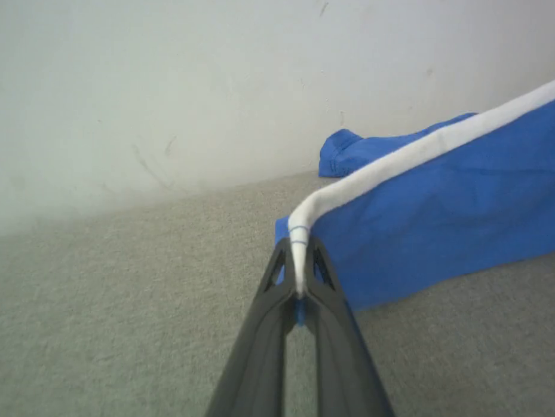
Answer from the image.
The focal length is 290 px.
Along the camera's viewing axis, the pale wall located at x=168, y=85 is 34.1 centimetres out.
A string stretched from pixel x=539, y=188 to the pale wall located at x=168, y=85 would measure 35.1 centimetres.
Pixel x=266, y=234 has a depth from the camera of 23.8 centimetres.
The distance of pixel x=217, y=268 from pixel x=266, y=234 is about 4.6 centimetres.
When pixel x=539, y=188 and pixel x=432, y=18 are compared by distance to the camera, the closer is pixel x=539, y=188.
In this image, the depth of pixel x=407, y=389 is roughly 13.3 centimetres.
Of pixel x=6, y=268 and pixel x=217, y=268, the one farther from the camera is pixel x=6, y=268.
